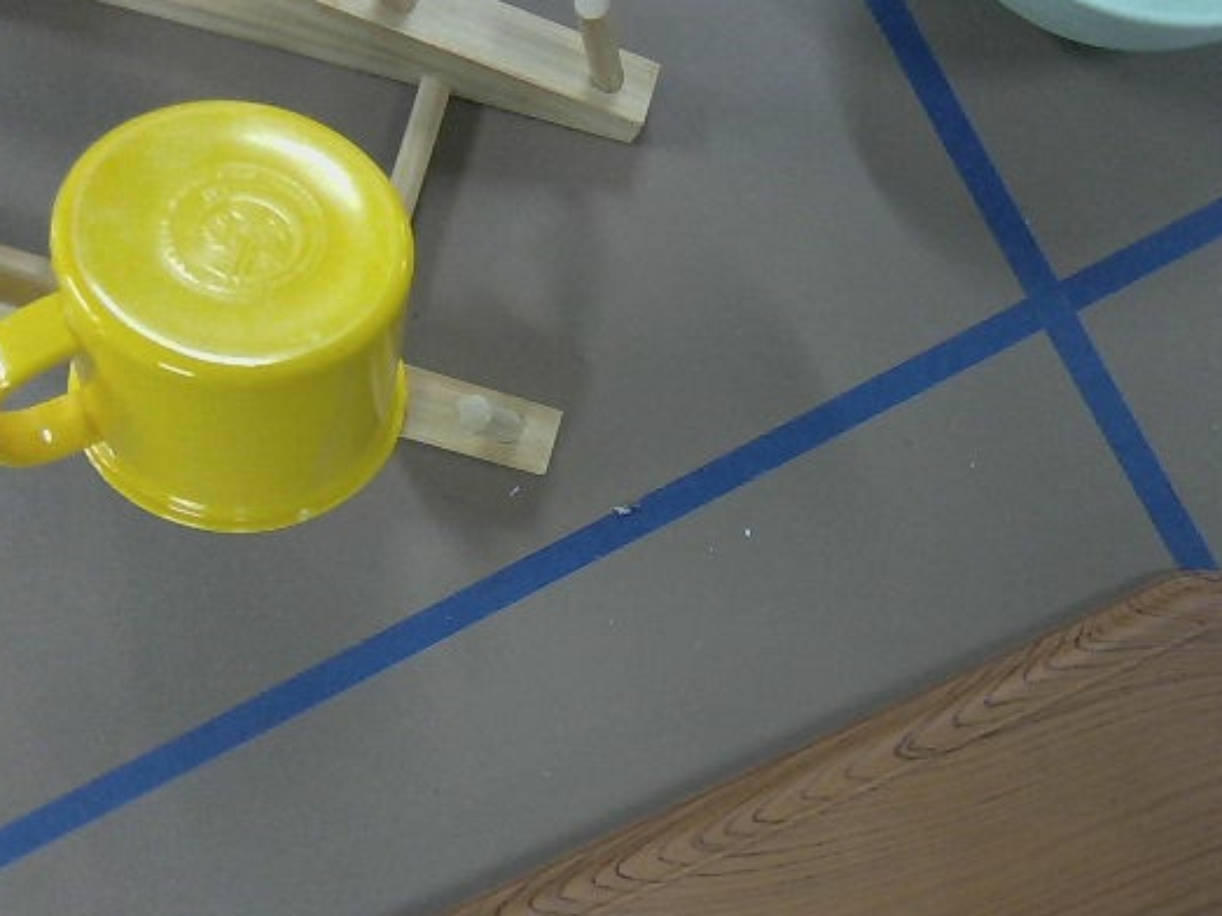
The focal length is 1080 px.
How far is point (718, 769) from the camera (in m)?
0.299
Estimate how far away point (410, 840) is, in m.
0.298
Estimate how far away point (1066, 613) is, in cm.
30.2
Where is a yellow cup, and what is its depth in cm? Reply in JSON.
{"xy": [234, 248], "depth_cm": 20.6}
